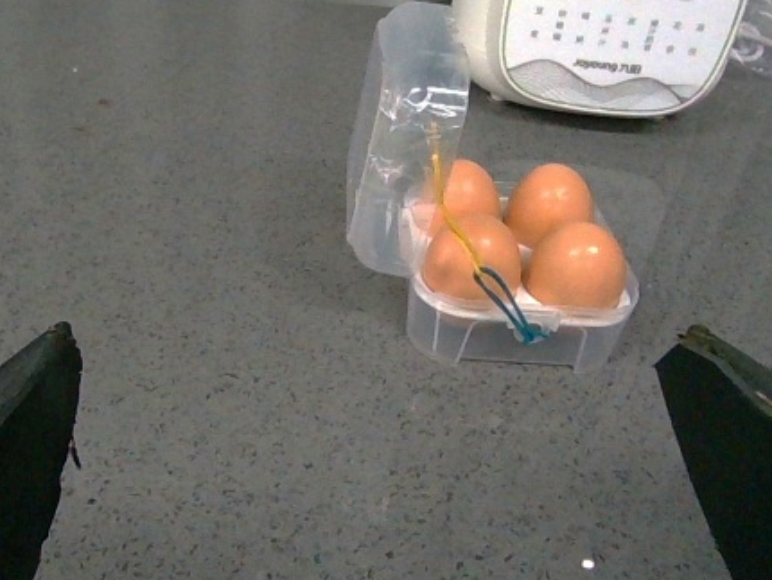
width of the egg at (577, 270)?
1: 136 millimetres
2: 40 millimetres
3: 21 millimetres
4: 74 millimetres
Answer:
2
